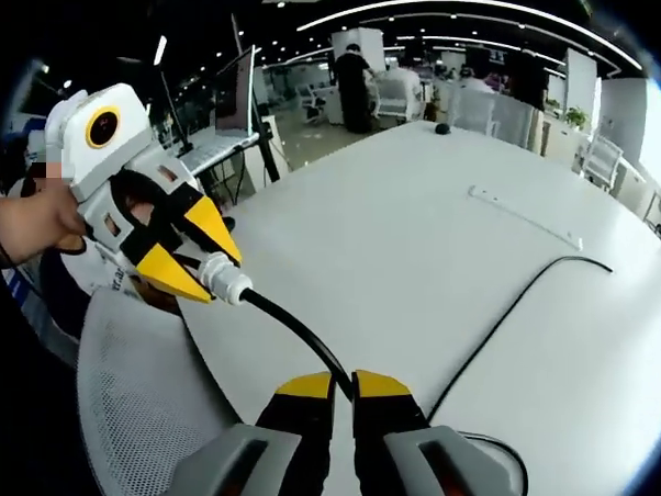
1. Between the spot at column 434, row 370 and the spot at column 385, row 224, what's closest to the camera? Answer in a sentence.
Between the spot at column 434, row 370 and the spot at column 385, row 224, the one that comes first in depth is the spot at column 434, row 370.
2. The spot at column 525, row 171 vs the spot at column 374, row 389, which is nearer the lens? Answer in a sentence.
Out of the spot at column 525, row 171 and the spot at column 374, row 389, closest to the camera is the spot at column 374, row 389.
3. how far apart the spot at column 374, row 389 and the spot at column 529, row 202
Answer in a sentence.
The vector from the spot at column 374, row 389 to the spot at column 529, row 202 has a length of 56.9cm.
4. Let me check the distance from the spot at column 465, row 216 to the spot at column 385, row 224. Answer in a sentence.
Measured point to point, the spot at column 465, row 216 and the spot at column 385, row 224 are 15.7cm apart.
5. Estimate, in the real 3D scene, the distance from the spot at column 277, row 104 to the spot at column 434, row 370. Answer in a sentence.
The distance of the spot at column 277, row 104 from the spot at column 434, row 370 is about 553.6cm.
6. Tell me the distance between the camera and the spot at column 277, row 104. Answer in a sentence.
The picture puts the spot at column 277, row 104 at a depth of 441.1cm.
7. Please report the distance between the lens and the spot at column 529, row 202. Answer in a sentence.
The camera is separated from the spot at column 529, row 202 by 38.9cm.
